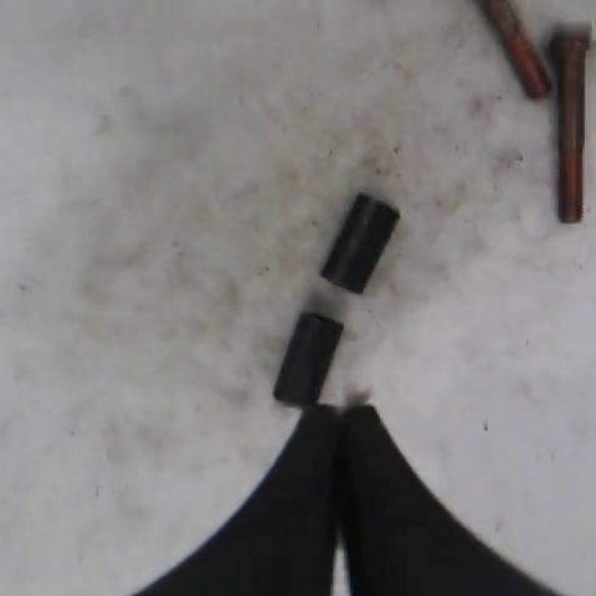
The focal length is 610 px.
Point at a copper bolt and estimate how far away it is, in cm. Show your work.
Location: (571, 40)
Edges: (570, 27), (570, 222)
Size in pixels = 222 - 27 = 195 px
Actual size ≈ 7.6 cm
Distance from the camera = focal length * actual size / size in pixels = 610 * 7.6 / 195 = 23.8 cm
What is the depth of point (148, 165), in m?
0.21
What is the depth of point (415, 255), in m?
0.24
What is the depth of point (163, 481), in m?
0.23
